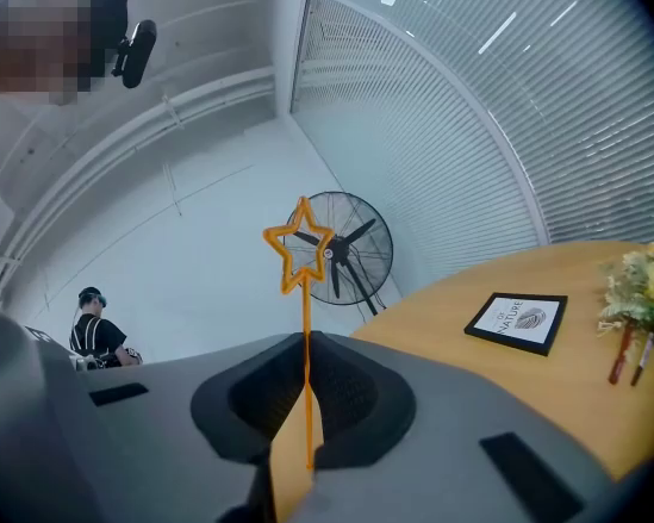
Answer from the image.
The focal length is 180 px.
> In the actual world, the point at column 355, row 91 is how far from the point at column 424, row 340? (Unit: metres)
~1.173 m
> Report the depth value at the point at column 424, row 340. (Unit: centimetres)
~44.8 cm
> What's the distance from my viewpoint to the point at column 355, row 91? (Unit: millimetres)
~739 mm
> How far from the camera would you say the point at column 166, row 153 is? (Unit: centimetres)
~125.9 cm
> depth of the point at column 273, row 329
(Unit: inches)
~56.4 in
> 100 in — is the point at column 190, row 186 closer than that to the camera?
yes
